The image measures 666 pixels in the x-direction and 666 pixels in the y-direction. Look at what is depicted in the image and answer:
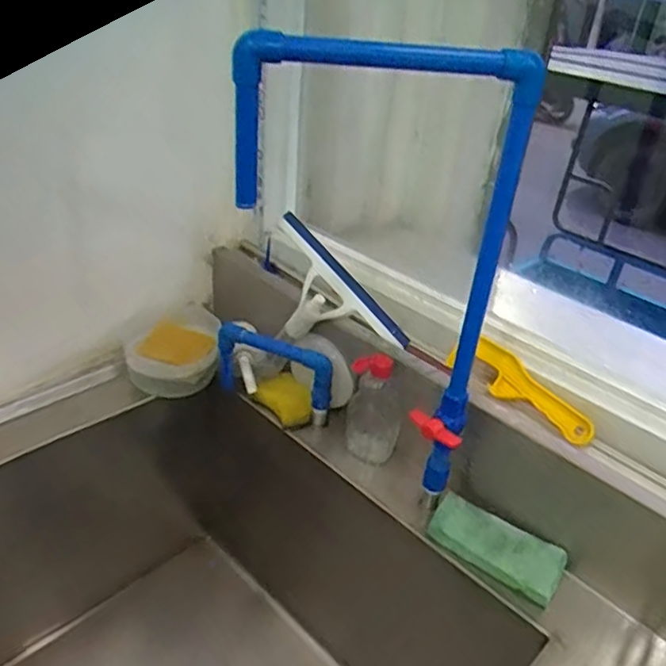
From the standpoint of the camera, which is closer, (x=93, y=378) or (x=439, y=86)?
(x=93, y=378)

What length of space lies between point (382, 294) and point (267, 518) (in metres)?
0.60

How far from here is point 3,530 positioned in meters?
0.89

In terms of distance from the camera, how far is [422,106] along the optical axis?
3.887ft

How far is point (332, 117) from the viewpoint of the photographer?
3.586 ft

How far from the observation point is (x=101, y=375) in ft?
3.24

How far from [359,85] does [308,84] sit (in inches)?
4.99

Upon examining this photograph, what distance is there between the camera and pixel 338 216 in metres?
1.24

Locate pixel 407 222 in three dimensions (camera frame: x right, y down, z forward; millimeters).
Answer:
(146, -219, 1252)

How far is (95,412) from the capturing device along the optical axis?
3.014 ft

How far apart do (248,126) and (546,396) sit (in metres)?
0.47

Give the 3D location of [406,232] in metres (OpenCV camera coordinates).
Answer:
(0.146, -0.199, 1.259)

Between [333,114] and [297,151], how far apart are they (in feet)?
0.30

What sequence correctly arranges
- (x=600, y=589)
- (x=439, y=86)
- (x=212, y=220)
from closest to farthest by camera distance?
(x=600, y=589), (x=212, y=220), (x=439, y=86)

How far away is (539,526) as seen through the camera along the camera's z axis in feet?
2.46

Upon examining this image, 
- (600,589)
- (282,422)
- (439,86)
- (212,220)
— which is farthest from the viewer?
(439,86)

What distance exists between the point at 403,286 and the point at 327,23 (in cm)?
43.2

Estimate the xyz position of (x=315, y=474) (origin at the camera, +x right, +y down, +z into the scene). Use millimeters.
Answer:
(-32, 264, 1183)

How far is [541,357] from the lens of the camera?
0.81 metres

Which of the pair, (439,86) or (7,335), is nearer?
(7,335)

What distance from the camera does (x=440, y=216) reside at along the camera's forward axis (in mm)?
1269

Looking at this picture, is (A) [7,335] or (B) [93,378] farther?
(B) [93,378]

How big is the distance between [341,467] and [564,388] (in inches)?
13.51
